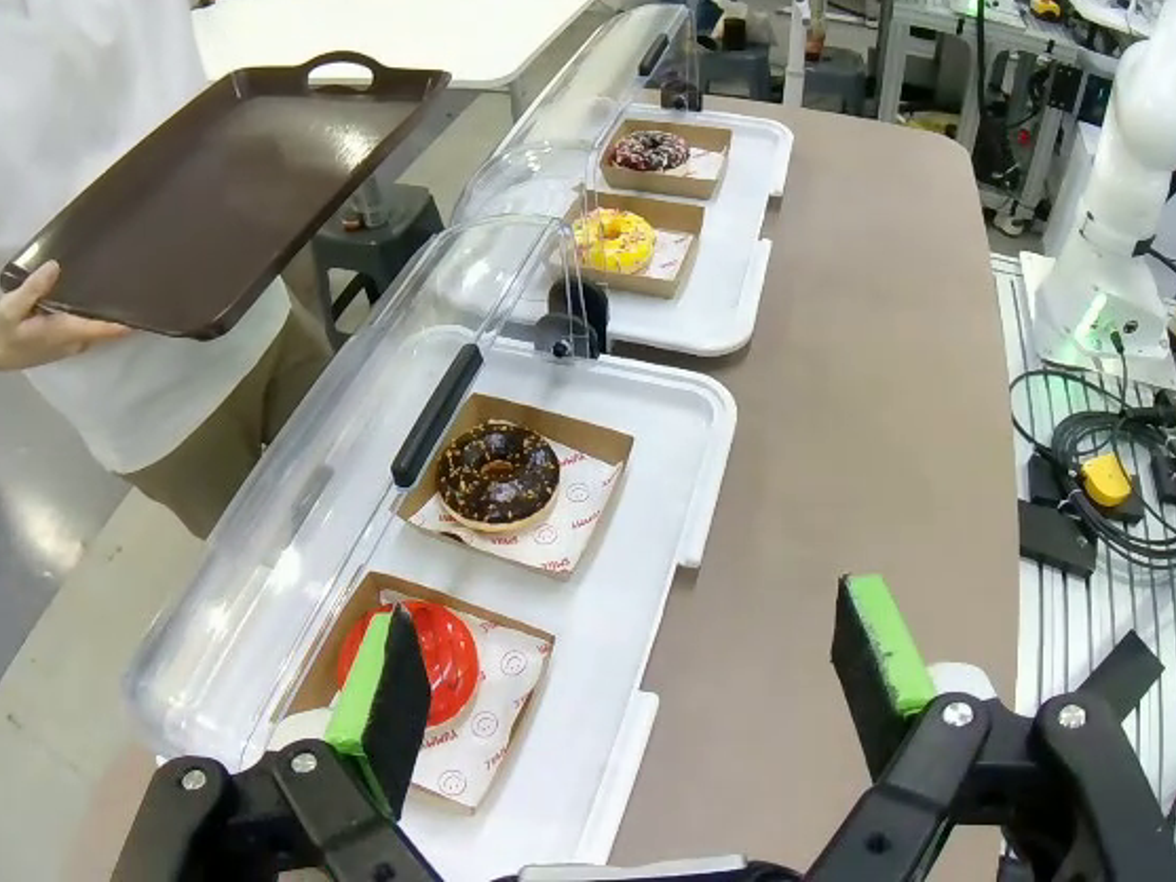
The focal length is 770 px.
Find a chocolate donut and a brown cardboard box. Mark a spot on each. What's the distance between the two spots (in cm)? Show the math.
Chocolate donut: pixel (499, 475), depth: about 56.2 cm
Brown cardboard box: pixel (596, 439), depth: about 59.4 cm
Difference in the image plane: about 7.7 cm
Depth difference = 59.4 - 56.2 = 3.2 cm
Distance = sqrt(difference in the image plane^2 + depth difference^2) = sqrt(7.7^2 + 3.2^2) = 8.3 cm
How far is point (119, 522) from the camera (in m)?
1.667
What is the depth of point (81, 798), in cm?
117.6
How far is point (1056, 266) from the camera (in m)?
0.870
